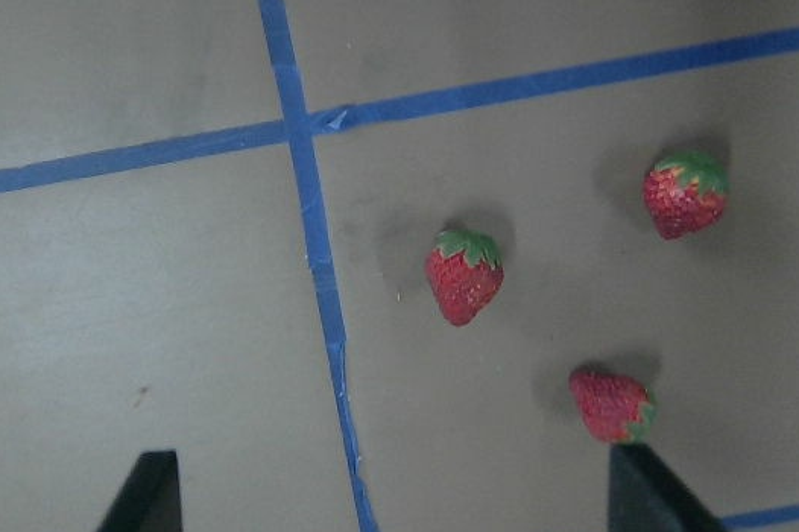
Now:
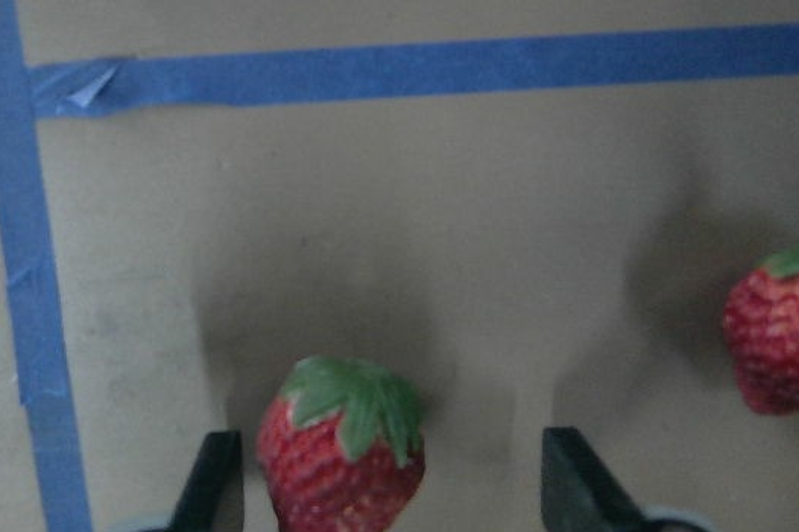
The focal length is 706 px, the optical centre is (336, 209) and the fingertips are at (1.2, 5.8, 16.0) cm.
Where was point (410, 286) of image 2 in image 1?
[489, 194]
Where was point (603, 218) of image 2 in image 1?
[578, 152]
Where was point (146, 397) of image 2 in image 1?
[367, 260]
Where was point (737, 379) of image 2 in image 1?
[653, 222]
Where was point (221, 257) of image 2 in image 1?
[399, 190]
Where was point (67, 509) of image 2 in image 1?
[332, 319]
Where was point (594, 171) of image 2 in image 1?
[572, 130]
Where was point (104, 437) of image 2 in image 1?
[348, 281]
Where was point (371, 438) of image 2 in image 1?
[478, 258]
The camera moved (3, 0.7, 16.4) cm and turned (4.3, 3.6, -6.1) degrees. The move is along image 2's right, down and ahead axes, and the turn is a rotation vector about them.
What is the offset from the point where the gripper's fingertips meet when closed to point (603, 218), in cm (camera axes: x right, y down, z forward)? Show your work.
Same point in image 1: (578, 152)
Lens distortion: small
Corrected for the turn = (578, 152) rotated by (-4.3, -3.6, 6.1) degrees = (531, 229)
Shift in x = 531 - 603 = -72 px
Pixels from centre = 531 - 336 = 195 px
Depth = (focal length × move right - pixels from centre × move ahead) / shift = (706 × 3 - 195 × 16.4) / (-72) = (2118 - 3198) / (-72) = -1080 / (-72) = 15.0 cm
Right of the camera = (x - centre x) × depth / focal length = (603 - 336) × 15.0 / 706 = 5.7 cm
Down from the camera = (y - centre y) × depth / focal length = (218 - 209) × 15.0 / 706 = 0.2 cm
Offset = (right, down, depth) - fingertips = (5.7, 0.2, 15.0) - (1.2, 5.8, 16.0) = (4.5, -5.6, -1.0) cm
Between the fingers? no
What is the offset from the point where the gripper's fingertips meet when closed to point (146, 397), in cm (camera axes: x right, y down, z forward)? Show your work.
Same point in image 1: (367, 260)
Lens distortion: small
Corrected for the turn = (367, 260) rotated by (-4.3, -3.6, 6.1) degrees = (314, 314)
Shift in x = 314 - 146 = 168 px
Pixels from centre = 314 - 336 = -22 px
Depth = (focal length × move right - pixels from centre × move ahead) / shift = (706 × 3 - (-22) × 16.4) / 168 = (2118 - (-360.8)) / 168 = 2478.8 / 168 = 14.8 cm
Right of the camera = (x - centre x) × depth / focal length = (146 - 336) × 14.8 / 706 = -4.0 cm
Down from the camera = (y - centre y) × depth / focal length = (397 - 209) × 14.8 / 706 = 3.9 cm
Offset = (right, down, depth) - fingertips = (-4.0, 3.9, 14.8) - (1.2, 5.8, 16.0) = (-5.2, -1.9, -1.2) cm
Between the fingers? no
